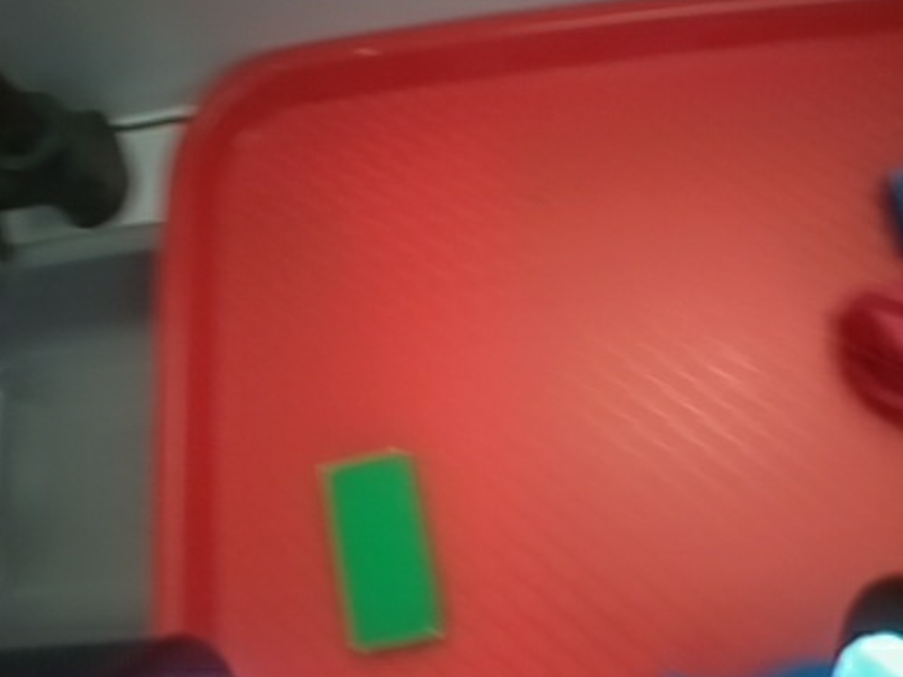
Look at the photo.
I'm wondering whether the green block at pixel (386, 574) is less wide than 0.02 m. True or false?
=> False
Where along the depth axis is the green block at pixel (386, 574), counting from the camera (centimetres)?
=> 29.4
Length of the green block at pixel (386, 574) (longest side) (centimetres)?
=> 7.3
